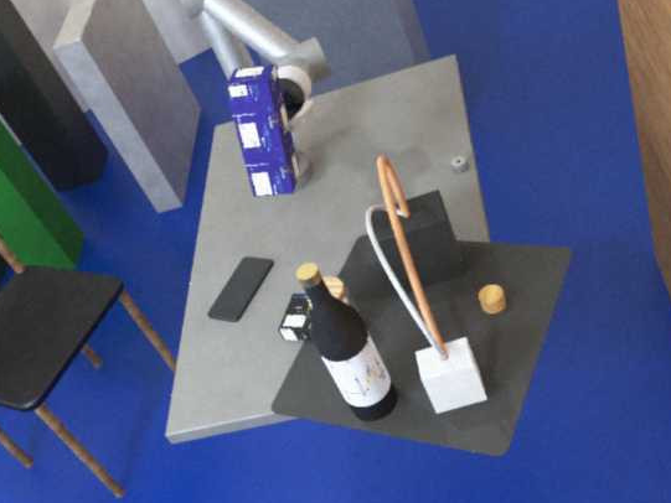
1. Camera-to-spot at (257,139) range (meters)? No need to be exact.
In this image, the depth of the spot at (257,139) is roughly 1.4 m.
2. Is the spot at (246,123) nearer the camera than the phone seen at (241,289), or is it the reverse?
In this photo, of the spot at (246,123) and the phone seen at (241,289), the one closer to the camera is the spot at (246,123).
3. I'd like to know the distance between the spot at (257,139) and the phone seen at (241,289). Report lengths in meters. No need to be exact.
Between the spot at (257,139) and the phone seen at (241,289), the distance is 0.4 m.
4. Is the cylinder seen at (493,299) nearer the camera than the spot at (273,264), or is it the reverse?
The cylinder seen at (493,299) and the spot at (273,264) differ in depth, and the closer of them is the cylinder seen at (493,299).
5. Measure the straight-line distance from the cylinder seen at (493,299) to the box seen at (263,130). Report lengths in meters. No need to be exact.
The segment joining the cylinder seen at (493,299) and the box seen at (263,130) has a length of 0.4 m.
